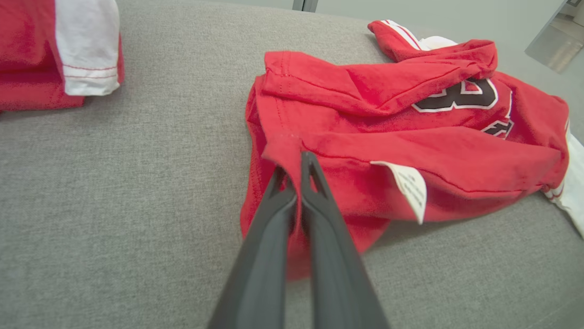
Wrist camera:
| the red cloth located at <15, 32> depth value | 14.2 cm |
| the spot at <50, 66> z-depth | 16.0 cm |
| farther item, the spot at <89, 83> vs the spot at <538, 148> | the spot at <538, 148> |
| the spot at <234, 18> z distance from camera | 32.1 cm |
| distant one of the spot at <131, 21>, the spot at <55, 221> | the spot at <131, 21> |
